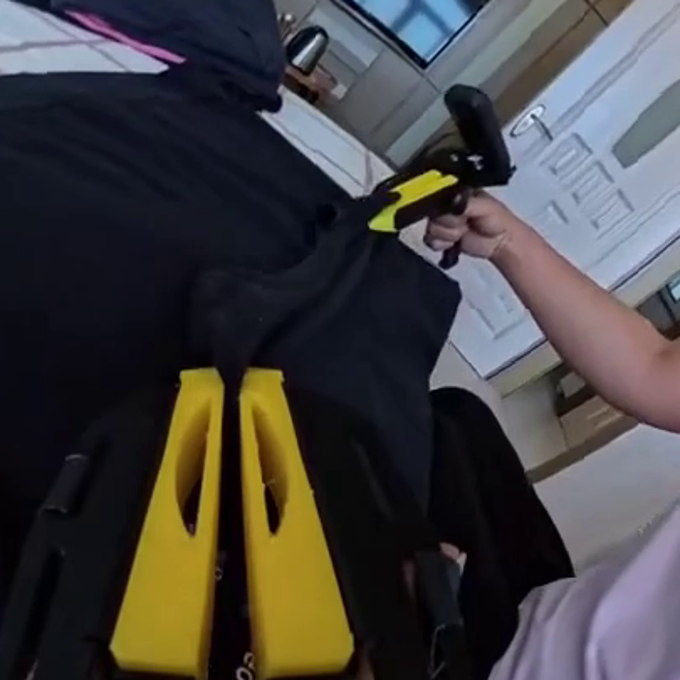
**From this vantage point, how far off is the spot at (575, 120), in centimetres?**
Approx. 183.5 cm

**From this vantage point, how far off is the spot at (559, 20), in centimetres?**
Approx. 283.3 cm

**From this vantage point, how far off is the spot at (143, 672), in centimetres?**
Approx. 5.2 cm

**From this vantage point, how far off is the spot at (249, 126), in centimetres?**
Approx. 49.1 cm

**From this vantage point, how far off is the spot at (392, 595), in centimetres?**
Approx. 7.0 cm

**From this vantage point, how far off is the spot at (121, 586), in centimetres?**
Approx. 6.1 cm

